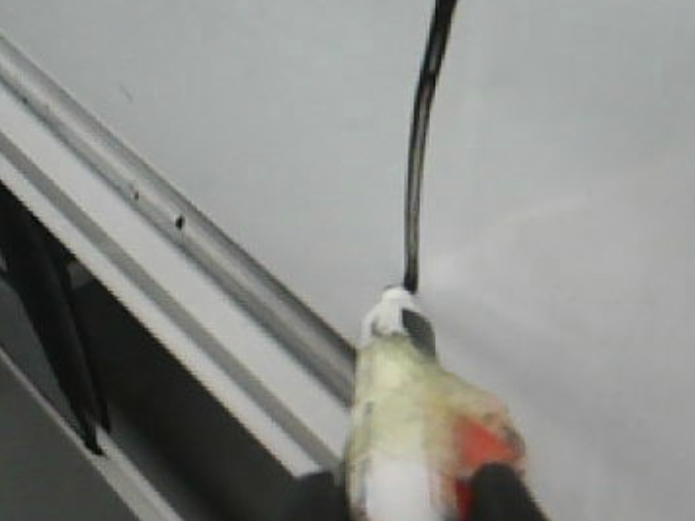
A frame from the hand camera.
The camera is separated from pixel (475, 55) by 153 mm.
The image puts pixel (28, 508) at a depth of 1135 mm.
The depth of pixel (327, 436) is 292 mm.
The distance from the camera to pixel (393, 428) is 128 mm.
